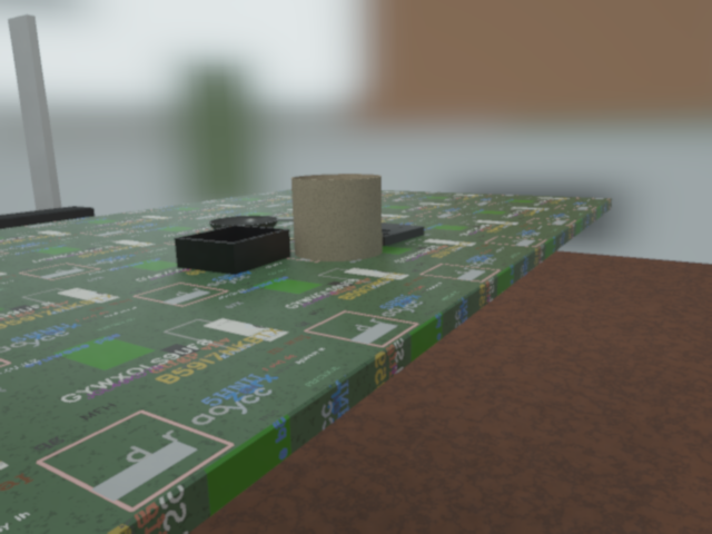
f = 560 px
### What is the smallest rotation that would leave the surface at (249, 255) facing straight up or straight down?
roughly 90 deg

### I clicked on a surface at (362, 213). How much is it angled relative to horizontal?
roughly 90 deg

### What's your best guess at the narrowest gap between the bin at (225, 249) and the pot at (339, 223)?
roughly 0.9 cm

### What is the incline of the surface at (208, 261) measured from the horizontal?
roughly 90 deg

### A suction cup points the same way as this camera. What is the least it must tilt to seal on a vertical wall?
roughly 13 deg

